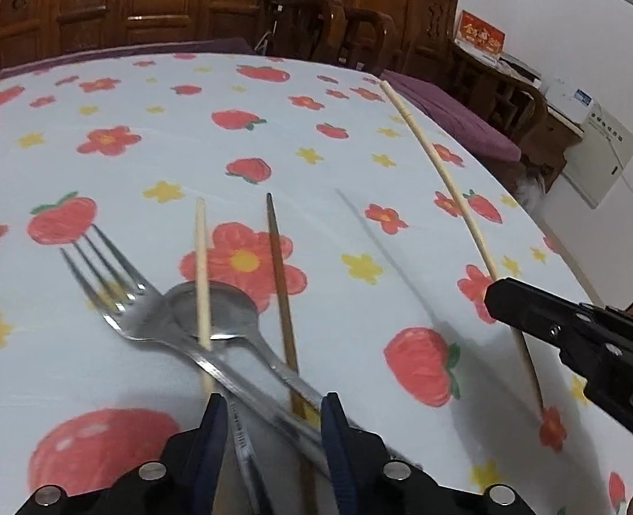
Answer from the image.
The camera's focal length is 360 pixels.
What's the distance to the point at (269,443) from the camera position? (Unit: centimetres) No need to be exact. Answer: 13 centimetres.
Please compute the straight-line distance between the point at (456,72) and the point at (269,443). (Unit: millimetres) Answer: Looks like 1556 millimetres.
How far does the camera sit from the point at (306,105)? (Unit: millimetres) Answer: About 403 millimetres.
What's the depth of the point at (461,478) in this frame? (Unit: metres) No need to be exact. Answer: Around 0.14 metres.
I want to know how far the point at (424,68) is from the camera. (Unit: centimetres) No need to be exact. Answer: Estimated at 130 centimetres.
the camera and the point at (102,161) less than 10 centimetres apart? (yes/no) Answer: No.
